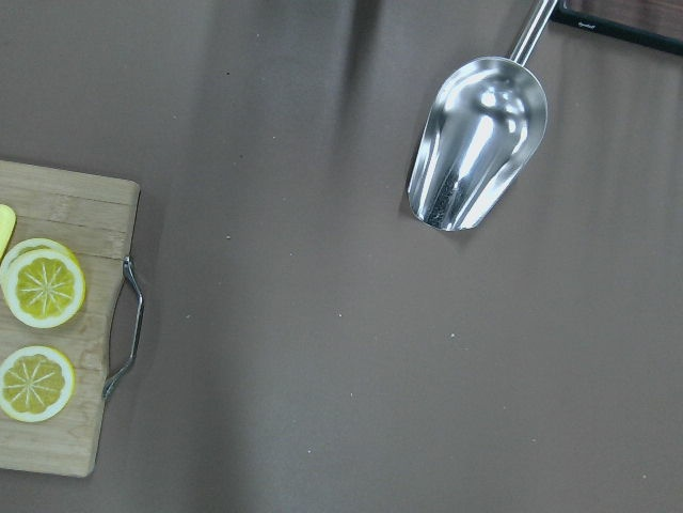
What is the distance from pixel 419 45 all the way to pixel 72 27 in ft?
0.972

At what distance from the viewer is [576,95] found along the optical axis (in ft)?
1.459

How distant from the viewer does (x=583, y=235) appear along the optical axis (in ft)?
1.441

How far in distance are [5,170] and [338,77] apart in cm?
28.1

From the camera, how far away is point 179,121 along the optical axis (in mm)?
412

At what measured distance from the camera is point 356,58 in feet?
1.408

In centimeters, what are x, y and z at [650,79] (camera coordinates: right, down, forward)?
(28.3, -16.1, 45.2)

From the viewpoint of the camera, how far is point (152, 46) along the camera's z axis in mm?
415

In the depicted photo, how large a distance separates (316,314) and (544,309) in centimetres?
20.0

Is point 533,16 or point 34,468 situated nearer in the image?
point 34,468

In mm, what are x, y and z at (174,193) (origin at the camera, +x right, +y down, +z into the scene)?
(-139, -50, 408)

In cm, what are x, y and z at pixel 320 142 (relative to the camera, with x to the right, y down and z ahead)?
(-1.9, -9.6, 42.2)

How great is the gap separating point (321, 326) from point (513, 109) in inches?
9.46

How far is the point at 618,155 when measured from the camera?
446 mm

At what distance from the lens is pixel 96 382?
1.274 ft

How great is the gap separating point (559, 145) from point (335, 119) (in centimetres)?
20.2

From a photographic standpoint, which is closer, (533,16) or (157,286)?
(157,286)

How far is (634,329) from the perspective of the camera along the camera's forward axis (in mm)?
439

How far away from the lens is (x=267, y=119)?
419 millimetres

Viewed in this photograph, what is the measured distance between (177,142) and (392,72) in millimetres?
193

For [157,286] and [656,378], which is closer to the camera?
[157,286]
